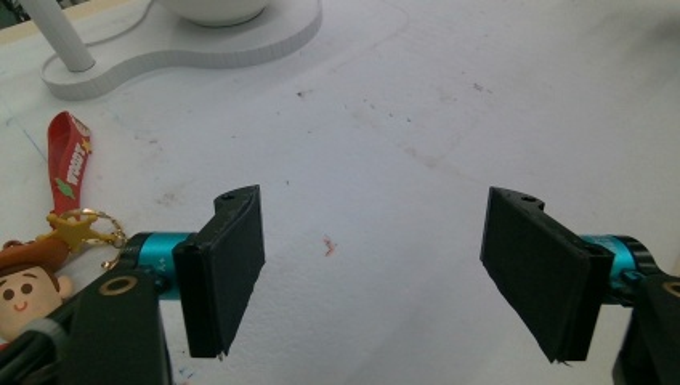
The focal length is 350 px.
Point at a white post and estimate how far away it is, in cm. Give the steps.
Position in the image: (69, 48)
Endpoints: (48, 39), (69, 24)
Size in the image = √((69 - 48)² + (39 - 24)²) = 26 px
Real size ≈ 1.9 cm
Distance from the camera = focal length · real size / size in the image = 350 · 1.9 / 26 = 25.6 cm
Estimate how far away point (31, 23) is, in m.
0.383
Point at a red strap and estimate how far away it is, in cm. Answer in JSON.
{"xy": [69, 148], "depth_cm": 21.8}
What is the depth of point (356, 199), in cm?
21.8
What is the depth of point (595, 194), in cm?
22.2
